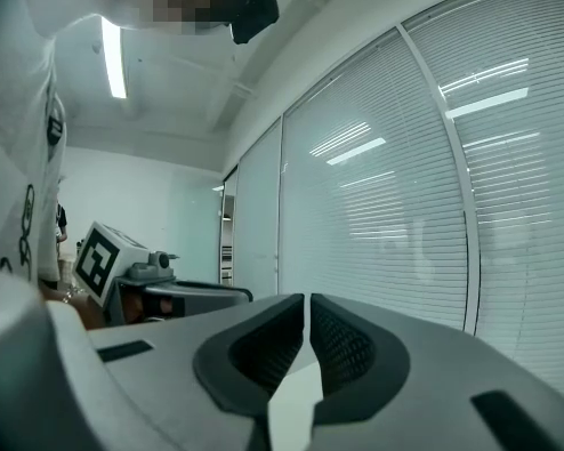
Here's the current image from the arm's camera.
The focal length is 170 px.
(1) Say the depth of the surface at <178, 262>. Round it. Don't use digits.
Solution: two hundred fifty-eight centimetres
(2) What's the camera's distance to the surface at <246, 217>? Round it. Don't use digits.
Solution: one hundred eighty centimetres
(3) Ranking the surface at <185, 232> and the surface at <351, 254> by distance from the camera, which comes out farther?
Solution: the surface at <185, 232>
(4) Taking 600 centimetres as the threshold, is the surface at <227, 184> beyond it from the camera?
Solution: no
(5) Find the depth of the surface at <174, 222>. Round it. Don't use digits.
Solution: two hundred sixty centimetres
